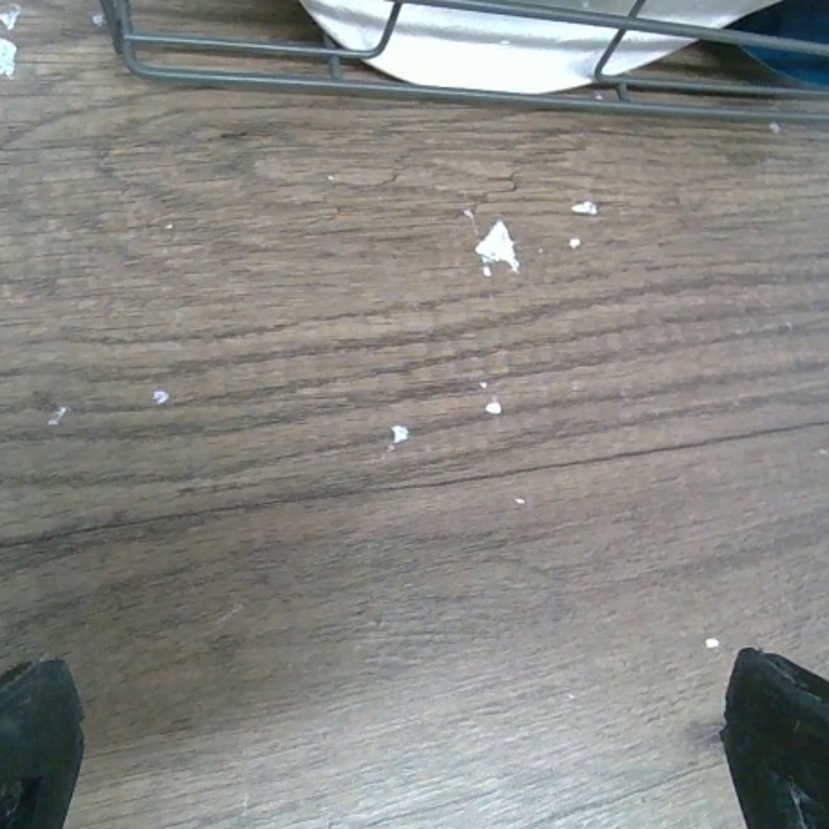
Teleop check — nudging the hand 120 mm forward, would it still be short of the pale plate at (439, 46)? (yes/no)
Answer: yes
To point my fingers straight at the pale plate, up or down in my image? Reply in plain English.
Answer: Looks like up.
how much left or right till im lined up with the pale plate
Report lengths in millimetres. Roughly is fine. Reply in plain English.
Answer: That's 14 mm to the right.
